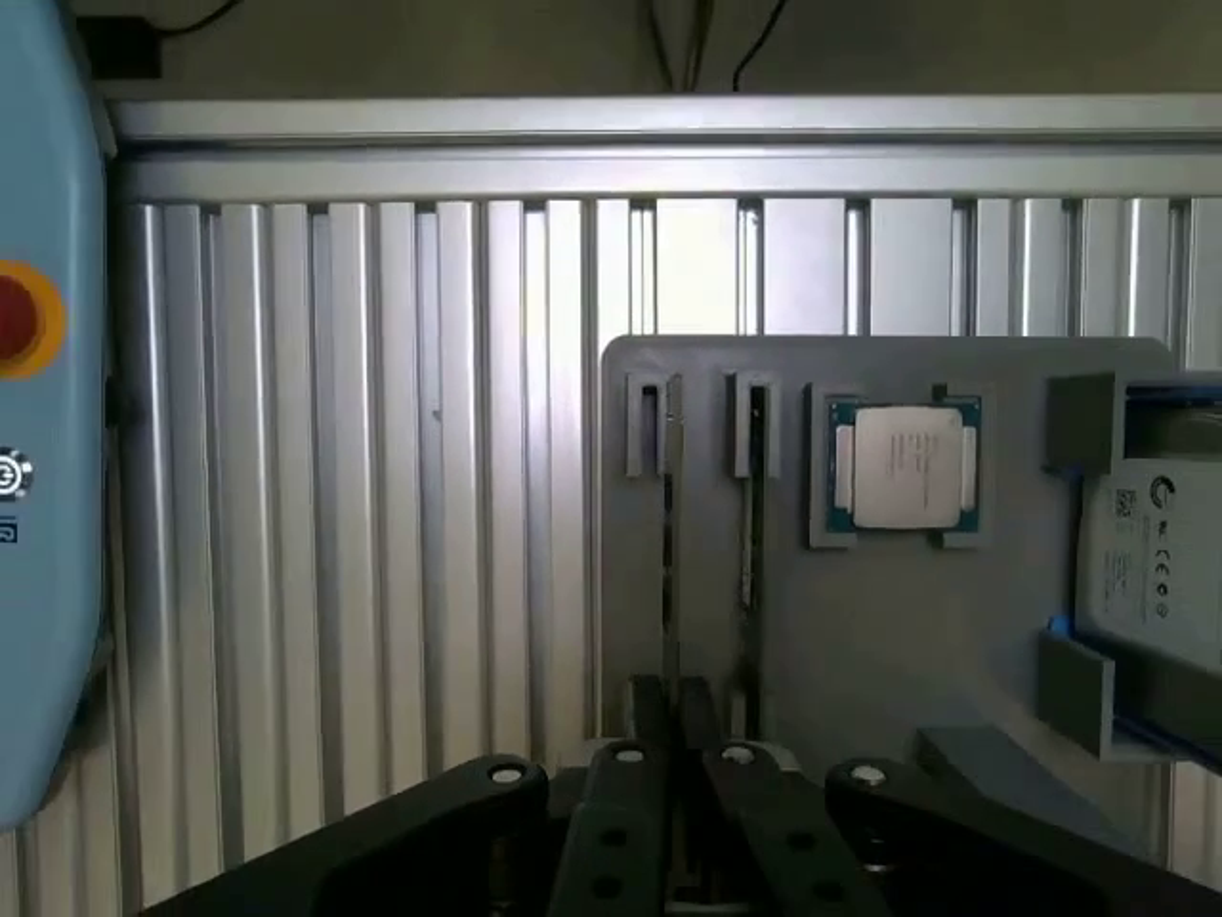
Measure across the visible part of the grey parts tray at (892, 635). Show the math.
Actual size ≈ 17.0 cm
Edges: (603, 560), (1068, 582)
Size in pixels = √((1068 − 603)² + (582 − 560)²) = 466 px
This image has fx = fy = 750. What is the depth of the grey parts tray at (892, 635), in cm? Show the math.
Distance from the camera = focal length × actual size ÷ size in pixels = 750 × 17.0 ÷ 466 = 27.4 cm
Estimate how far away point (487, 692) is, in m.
0.287
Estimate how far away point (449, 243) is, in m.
0.279
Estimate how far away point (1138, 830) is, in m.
0.278
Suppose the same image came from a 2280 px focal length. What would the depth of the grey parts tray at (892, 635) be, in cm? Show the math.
Distance from the camera = focal length × actual size ÷ size in pixels = 2280 × 17.0 ÷ 466 = 83.2 cm
